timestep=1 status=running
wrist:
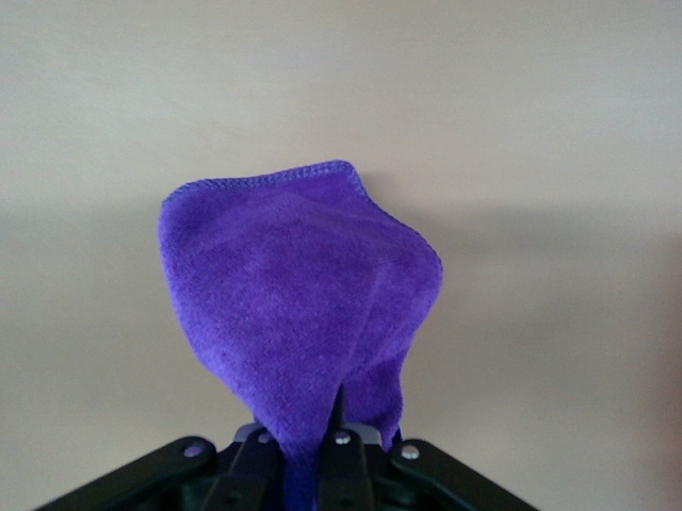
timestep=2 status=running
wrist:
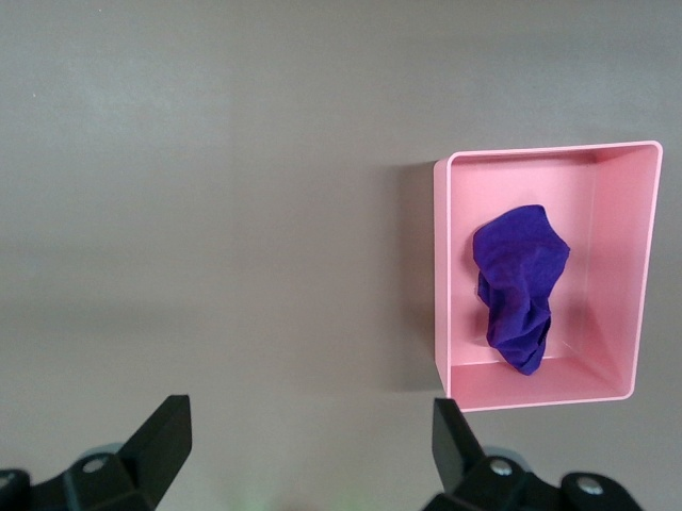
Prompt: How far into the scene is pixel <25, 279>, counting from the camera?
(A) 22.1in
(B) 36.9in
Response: A

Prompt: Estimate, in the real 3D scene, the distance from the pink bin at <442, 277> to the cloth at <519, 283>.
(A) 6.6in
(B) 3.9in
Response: B

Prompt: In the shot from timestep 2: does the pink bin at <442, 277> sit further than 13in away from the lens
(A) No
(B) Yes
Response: B

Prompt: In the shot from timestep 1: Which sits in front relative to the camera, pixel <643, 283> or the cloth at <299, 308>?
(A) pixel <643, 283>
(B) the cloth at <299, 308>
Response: B

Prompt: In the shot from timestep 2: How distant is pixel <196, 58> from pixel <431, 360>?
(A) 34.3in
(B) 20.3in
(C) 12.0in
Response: B

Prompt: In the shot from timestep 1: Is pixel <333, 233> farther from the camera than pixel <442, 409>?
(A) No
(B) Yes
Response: A

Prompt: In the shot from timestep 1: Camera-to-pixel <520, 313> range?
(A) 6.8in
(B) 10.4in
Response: B

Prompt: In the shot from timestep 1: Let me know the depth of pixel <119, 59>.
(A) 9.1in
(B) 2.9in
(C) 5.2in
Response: A

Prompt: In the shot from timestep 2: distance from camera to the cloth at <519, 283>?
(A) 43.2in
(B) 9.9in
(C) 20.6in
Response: C

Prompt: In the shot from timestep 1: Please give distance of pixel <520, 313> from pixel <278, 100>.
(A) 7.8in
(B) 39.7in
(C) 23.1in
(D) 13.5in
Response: A

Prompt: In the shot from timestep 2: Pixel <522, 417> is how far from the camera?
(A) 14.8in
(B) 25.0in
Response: B

